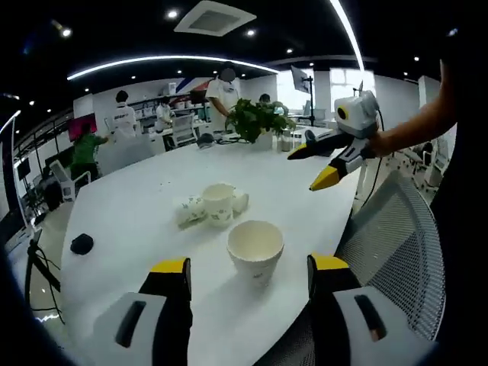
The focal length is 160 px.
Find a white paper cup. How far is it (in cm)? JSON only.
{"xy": [223, 210], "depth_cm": 33.3}
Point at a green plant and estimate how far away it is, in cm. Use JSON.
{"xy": [252, 120], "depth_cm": 78.9}
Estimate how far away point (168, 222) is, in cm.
38.4
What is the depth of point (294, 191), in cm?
49.2
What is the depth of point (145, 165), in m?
0.859
